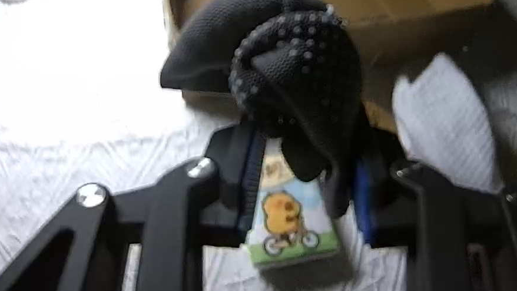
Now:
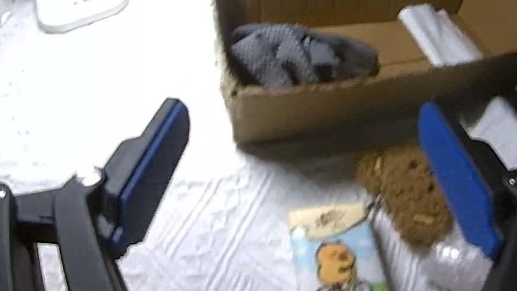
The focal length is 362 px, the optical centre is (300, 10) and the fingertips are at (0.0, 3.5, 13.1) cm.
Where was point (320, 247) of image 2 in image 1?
[266, 197]
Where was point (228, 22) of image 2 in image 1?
out of view
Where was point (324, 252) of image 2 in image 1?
[270, 202]
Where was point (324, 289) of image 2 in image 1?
[271, 239]
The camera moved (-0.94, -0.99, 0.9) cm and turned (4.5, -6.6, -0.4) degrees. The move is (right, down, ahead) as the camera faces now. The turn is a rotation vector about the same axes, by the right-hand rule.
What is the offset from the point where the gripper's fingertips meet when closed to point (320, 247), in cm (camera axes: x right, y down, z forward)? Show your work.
In image 1: (266, 197)
Lens distortion: too large to triangulate
Depth by eye ≈ 16.0 cm
Right of the camera ≈ 1.0 cm
Down from the camera ≈ 12.5 cm
Offset = (right, down, depth) − fingertips = (1.0, 12.5, 16.0) − (0.0, 3.5, 13.1) = (1.0, 9.0, 2.9) cm
Between the fingers? no
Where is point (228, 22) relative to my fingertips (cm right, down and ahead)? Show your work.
In image 1: out of view, so can't triangulate
Depth by eye ≈ 30.2 cm
Right of the camera = (x − centre x) × depth ÷ focal length = (228 − 300) × 30.2 ÷ 362 = -6.0 cm
Down from the camera = (y − centre y) × depth ÷ focal length = (22 − 10) × 30.2 ÷ 362 = 1.0 cm
Offset = (right, down, depth) − fingertips = (-6.0, 1.0, 30.2) − (0.0, 3.5, 13.1) = (-6.0, -2.5, 17.1) cm
Between the fingers? no
